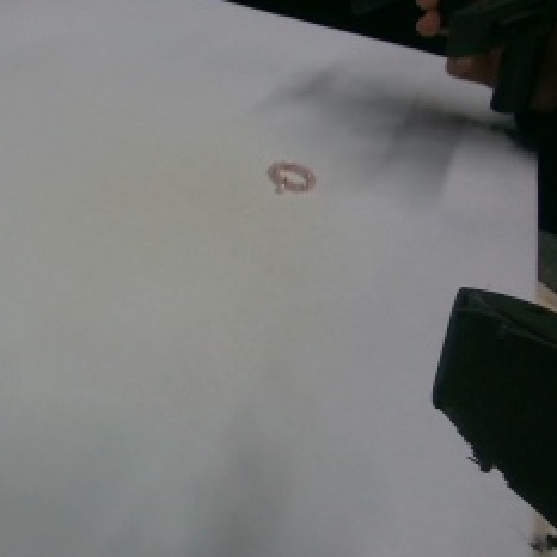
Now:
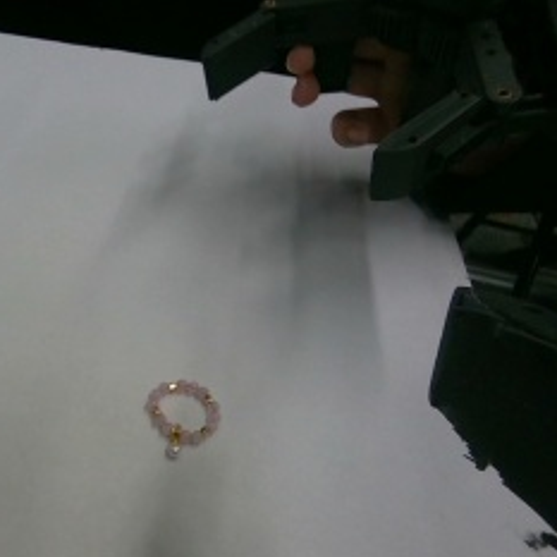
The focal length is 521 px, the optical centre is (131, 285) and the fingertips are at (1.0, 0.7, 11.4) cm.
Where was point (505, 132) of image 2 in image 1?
[553, 19]
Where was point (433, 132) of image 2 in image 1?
[496, 5]
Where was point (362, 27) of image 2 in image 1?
out of view
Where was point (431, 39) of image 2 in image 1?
out of view
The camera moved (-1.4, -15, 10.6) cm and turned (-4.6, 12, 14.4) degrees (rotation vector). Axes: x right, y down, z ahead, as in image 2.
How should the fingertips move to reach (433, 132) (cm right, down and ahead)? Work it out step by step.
Same point in image 1: (496, 5)
Lens distortion: small
With the camera's turn undone = (496, 5) rotated by (4.6, -12, -14.4) degrees = (289, -85)
Shift in y = -85 − 132 = -217 px
Pixels from centre = -85 − 285 = -370 px
Depth = (focal length × move down − pixels from centre × move ahead) / shift = (521 × (-15) − (-370) × 10.6) / (-217) = (-7815 − (-3922)) / (-217) = -3893 / (-217) = 17.9 cm
Right of the camera ≈ 10.5 cm
Down from the camera ≈ -5.3 cm
From the fingertips = (right, down, depth) − fingertips = (10.5, -5.3, 17.9) − (1.0, 0.7, 11.4) = (9.5, -6.0, 6.5) cm
Is that point where the fingertips would close? no
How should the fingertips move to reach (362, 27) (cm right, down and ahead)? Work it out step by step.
Same point in image 1: out of view, so can't triangulate
Depth ≈ 22.9 cm
Right of the camera ≈ 10.2 cm
Down from the camera ≈ -11.5 cm
From the fingertips = (right, down, depth) − fingertips = (10.2, -11.5, 22.9) − (1.0, 0.7, 11.4) = (9.2, -12.2, 11.5) cm
Is that point where the fingertips would close? no
